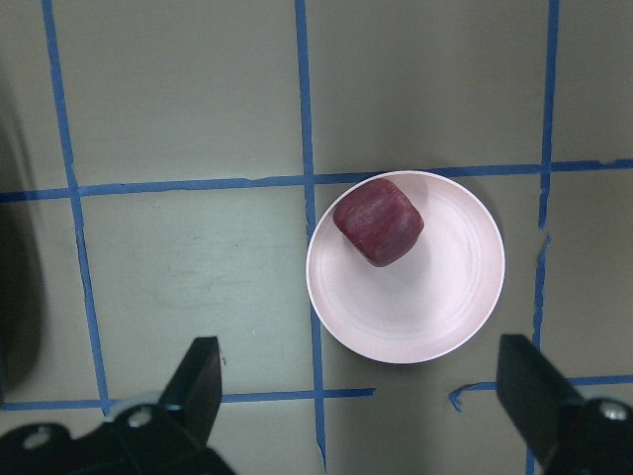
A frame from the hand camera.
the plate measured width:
0.197 meters
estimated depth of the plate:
0.490 meters
